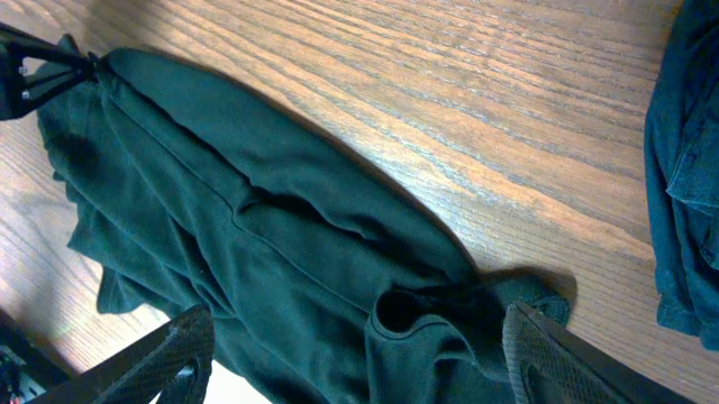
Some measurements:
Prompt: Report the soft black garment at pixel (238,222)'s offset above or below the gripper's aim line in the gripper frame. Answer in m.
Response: 0.07 meters down.

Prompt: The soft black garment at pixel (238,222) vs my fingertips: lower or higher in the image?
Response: Higher.

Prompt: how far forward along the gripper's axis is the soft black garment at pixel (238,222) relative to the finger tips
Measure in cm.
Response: Around 19 centimeters.

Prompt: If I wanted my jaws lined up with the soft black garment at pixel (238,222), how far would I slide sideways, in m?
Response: 0.10 meters to the left.

